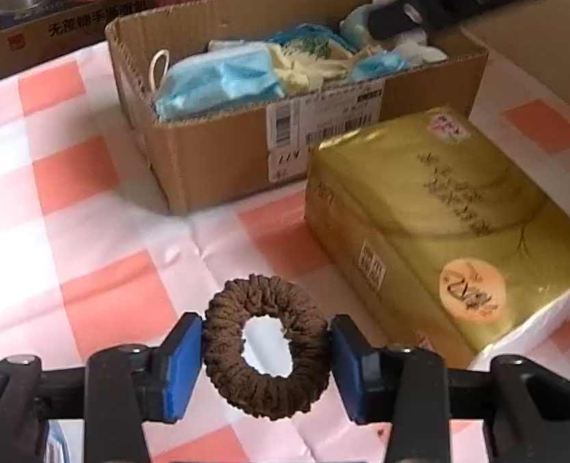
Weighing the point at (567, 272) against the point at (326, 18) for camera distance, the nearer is the point at (567, 272).
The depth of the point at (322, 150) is 24.8cm.
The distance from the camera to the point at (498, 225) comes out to 21.6cm.
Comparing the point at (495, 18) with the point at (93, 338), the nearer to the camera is the point at (93, 338).
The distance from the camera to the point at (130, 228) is 29.1cm.
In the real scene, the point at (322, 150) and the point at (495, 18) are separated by 30.0cm, point to point.
